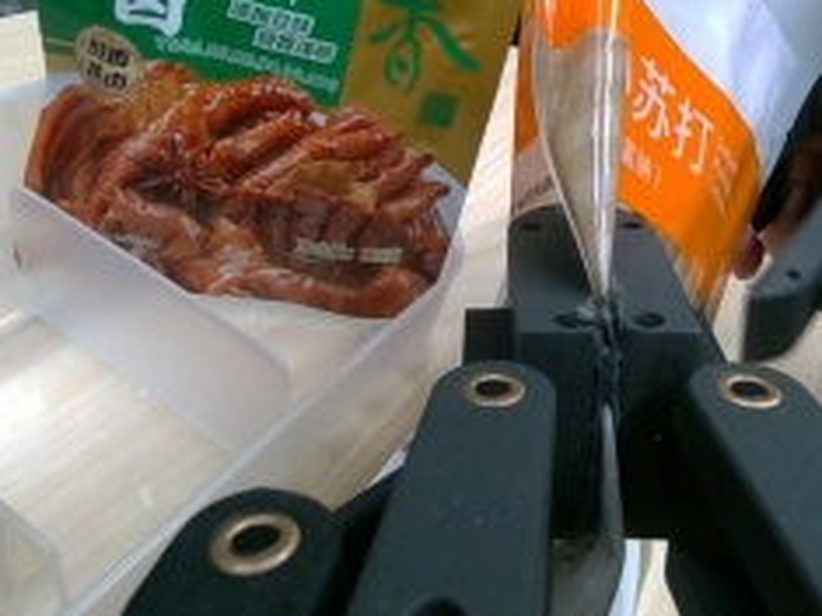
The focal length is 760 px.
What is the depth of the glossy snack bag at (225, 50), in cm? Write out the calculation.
Real size ≈ 15.6 cm
Edges: (48, 44), (503, 61)
Apparent size = √((503 - 48)² + (61 - 44)²) = 455 px
Distance from the camera = focal length × real size / apparent size = 760 × 15.6 / 455 = 26.1 cm
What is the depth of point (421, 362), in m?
0.33
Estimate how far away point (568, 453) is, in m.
0.08
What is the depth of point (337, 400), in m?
0.27
